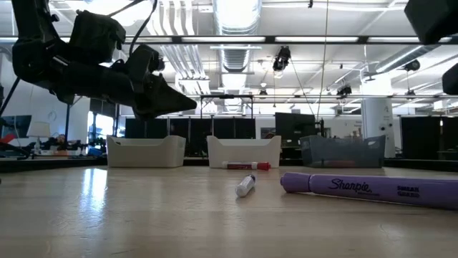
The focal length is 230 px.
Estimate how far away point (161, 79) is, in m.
0.380
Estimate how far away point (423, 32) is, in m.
0.164
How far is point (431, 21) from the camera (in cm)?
15.3
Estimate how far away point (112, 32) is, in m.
0.387
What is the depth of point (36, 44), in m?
0.360
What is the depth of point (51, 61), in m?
0.359
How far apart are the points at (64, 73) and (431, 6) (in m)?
0.434
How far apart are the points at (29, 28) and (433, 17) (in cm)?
51.2
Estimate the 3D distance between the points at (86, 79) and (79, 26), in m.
0.090
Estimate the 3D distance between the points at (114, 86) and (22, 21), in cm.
18.5
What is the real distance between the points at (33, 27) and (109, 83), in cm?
15.7
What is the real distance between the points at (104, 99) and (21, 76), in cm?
12.0
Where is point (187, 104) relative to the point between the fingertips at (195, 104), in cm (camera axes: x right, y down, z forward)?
-1.3, 0.3, -1.3
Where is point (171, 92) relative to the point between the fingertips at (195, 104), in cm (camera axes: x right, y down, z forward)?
-3.9, -1.9, -2.0
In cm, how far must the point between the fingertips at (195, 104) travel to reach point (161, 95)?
6.1
